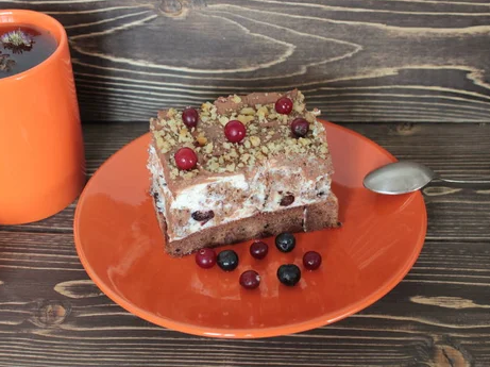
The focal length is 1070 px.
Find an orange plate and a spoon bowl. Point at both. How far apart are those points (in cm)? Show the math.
Orange plate: pixel (218, 292), depth ≈ 56.1 cm
Spoon bowl: pixel (399, 178), depth ≈ 60.5 cm
Offset in the image plane ≈ 11.9 cm
Depth offset = 60.5 − 56.1 = 4.4 cm
Total distance = √(offset in the image plane² + depth offset²) = √(11.9² + 4.4²) = 12.7 cm
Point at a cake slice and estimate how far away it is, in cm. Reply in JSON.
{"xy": [239, 170], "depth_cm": 56.7}
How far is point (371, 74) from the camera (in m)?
0.67
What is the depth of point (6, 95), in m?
0.56
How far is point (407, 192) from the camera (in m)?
0.60
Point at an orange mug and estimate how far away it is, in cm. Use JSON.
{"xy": [0, 122], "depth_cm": 56.8}
